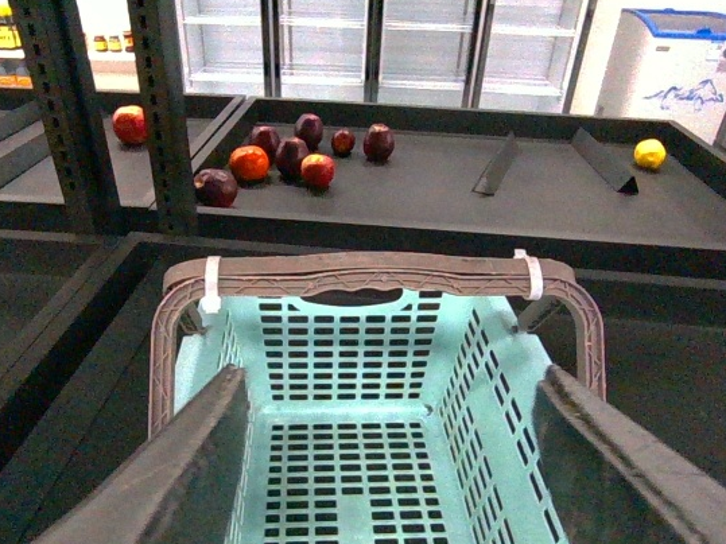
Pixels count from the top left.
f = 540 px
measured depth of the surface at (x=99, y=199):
83.9 cm
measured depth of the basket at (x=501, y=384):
46.4 cm
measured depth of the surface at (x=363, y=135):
148.1 cm
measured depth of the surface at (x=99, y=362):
65.1 cm
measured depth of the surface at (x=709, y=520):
6.4 cm
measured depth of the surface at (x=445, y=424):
59.5 cm
